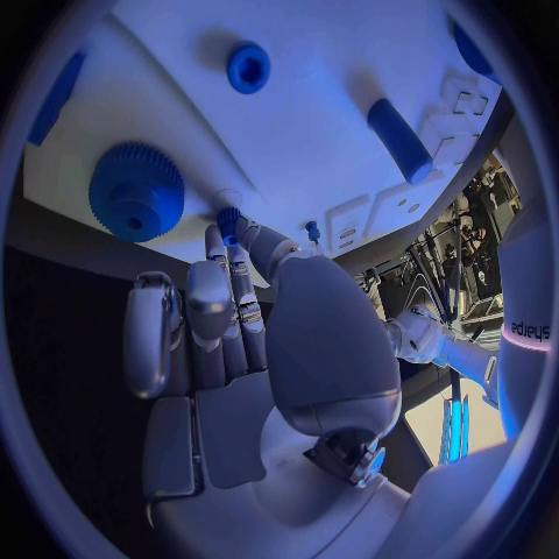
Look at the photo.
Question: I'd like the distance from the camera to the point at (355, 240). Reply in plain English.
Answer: In camera coordinates, the point at (355, 240) has a depth of 236 millimeters.

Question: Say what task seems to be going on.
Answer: A robot hand seems to be handling a small blue part at a white board, perhaps as part of an assembly task.

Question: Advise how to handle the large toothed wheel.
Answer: Grip it evenly around its rim with several fingers and keep it level so the teeth aren't knocked.

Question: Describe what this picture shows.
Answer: A grey robotic hand reaches toward a white board holding several blue parts, including a large gear and a cylinder, with another robot arm and a cluttered background on the right.

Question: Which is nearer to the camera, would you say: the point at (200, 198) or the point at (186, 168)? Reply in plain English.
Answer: Checking the point at (200, 198) against the point at (186, 168), the one with less depth is the point at (186, 168).

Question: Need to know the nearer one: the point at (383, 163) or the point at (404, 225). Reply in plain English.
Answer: Of the point at (383, 163) and the point at (404, 225), the camera is closer to the point at (383, 163).

